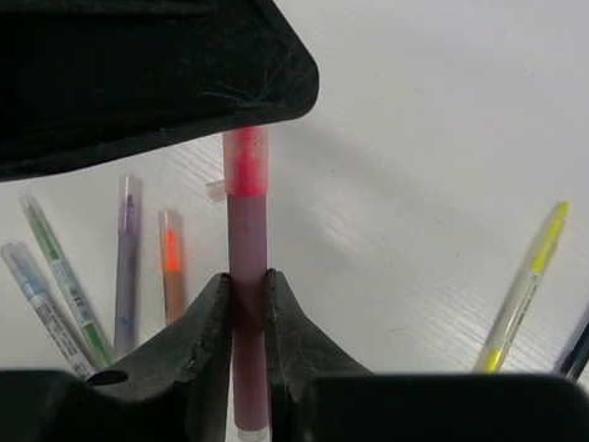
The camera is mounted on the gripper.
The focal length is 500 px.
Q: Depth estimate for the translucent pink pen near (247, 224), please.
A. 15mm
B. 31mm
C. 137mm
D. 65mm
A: C. 137mm
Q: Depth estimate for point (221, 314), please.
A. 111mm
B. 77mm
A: A. 111mm
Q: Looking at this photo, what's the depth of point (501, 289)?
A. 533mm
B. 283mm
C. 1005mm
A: B. 283mm
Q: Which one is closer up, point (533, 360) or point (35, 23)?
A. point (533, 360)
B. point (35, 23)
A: B. point (35, 23)
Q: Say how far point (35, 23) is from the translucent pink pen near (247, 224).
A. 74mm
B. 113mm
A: A. 74mm
